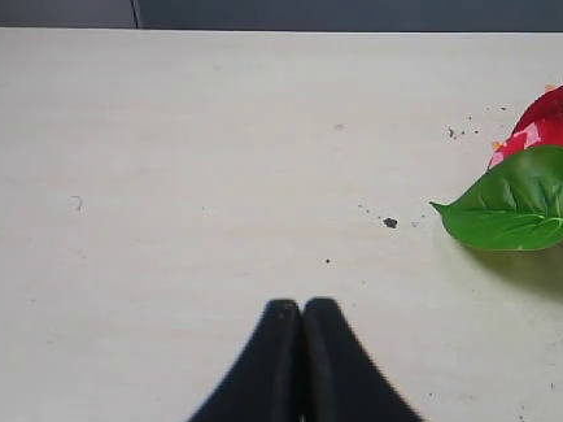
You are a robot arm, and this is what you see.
The flower at pixel (x=542, y=129) and the spot at (x=453, y=412) sit about 17.7 cm from each other.
Of the spot at (x=118, y=305) and the spot at (x=393, y=157), the camera is closer to the spot at (x=118, y=305).
The range from the camera to the flower at pixel (x=542, y=129) is 37.5 cm.
The picture puts the spot at (x=165, y=118) at a depth of 52.3 cm.
